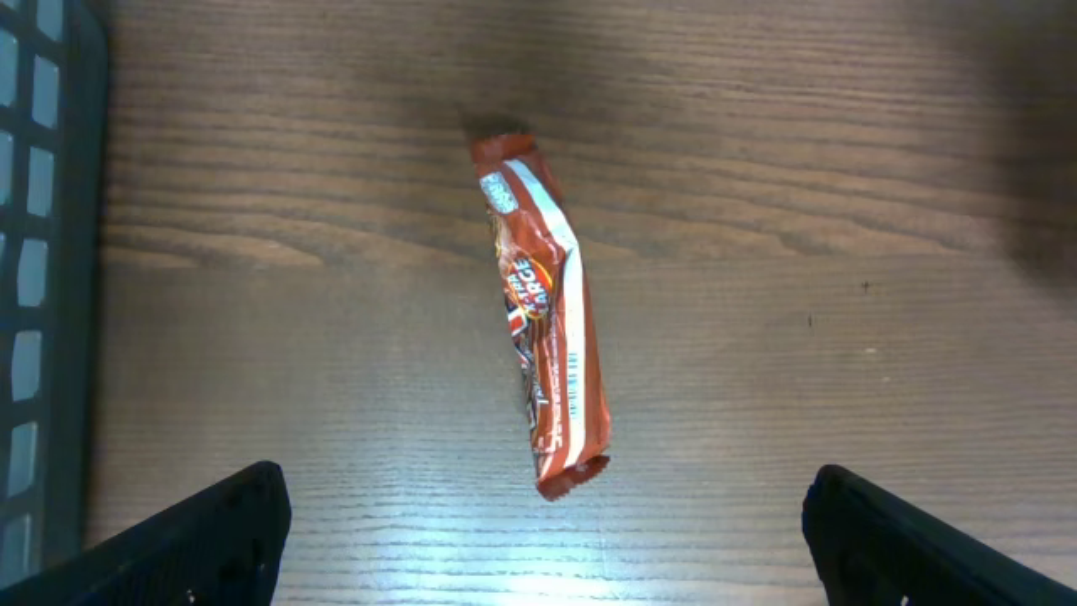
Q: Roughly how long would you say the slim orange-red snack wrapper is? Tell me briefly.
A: 6.6 inches, roughly.
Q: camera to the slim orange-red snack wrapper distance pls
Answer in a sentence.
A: It's 10.1 inches away.
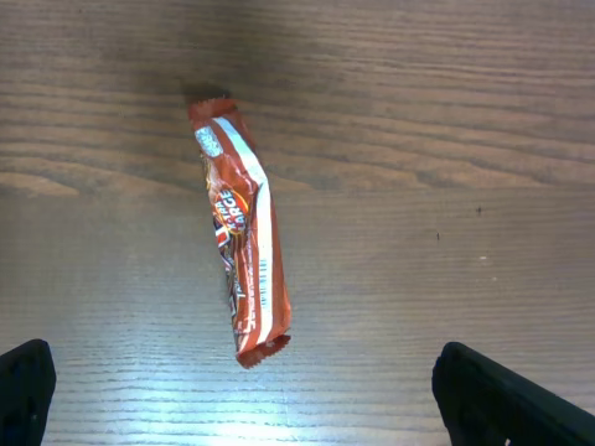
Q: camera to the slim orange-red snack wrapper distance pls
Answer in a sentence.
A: It's 10.1 inches away.
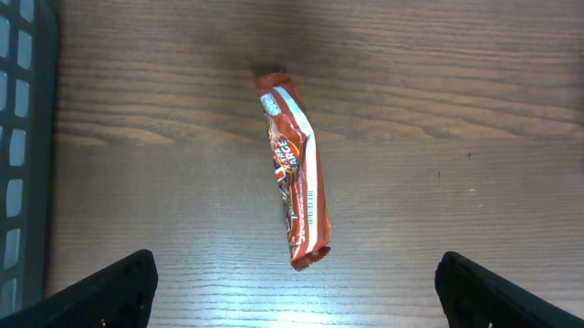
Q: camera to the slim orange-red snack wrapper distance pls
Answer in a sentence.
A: It's 10.1 inches away.
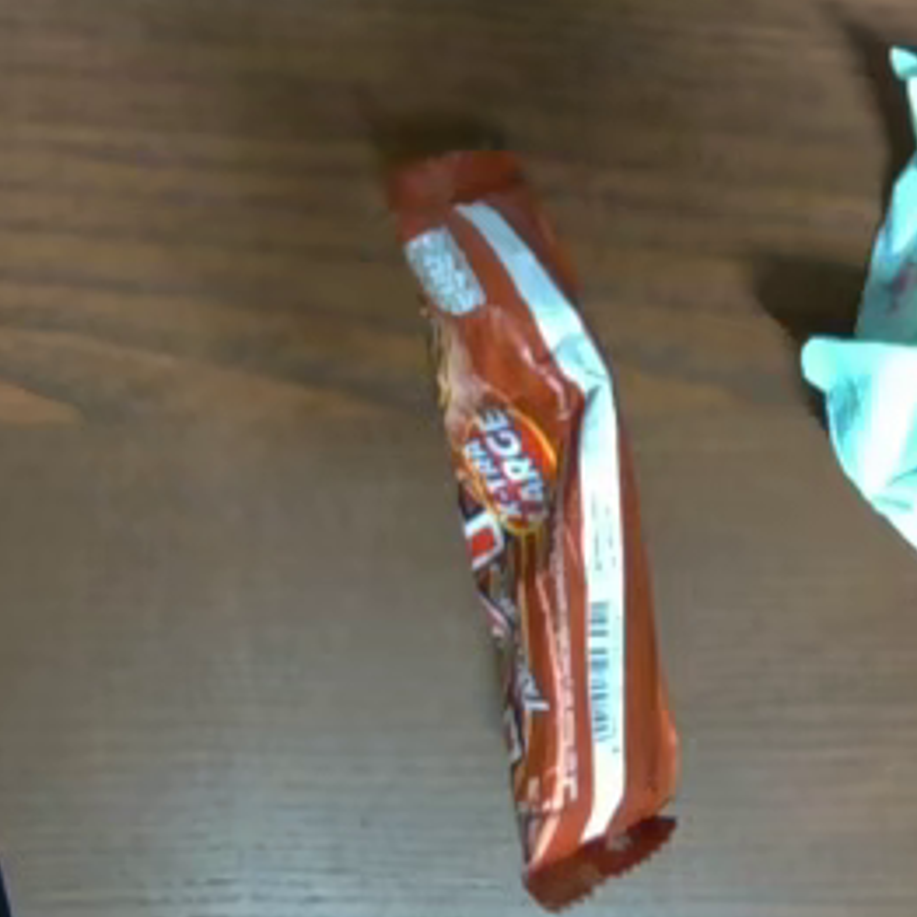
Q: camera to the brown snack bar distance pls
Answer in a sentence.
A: It's 10.1 inches away.
